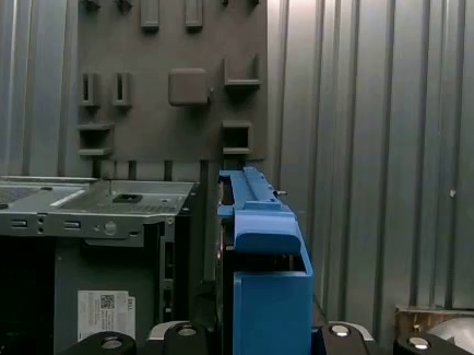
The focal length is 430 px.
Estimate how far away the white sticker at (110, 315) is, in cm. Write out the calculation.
True size ≈ 4.2 cm
Opposite edges: (78, 315), (134, 315)
Apparent size = 134 − 78 = 56 px
Distance = focal length × true size ÷ apparent size = 430 × 4.2 ÷ 56 = 32.2 cm
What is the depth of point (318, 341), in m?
0.11
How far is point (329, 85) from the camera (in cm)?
48.0
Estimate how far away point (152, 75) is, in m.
0.47
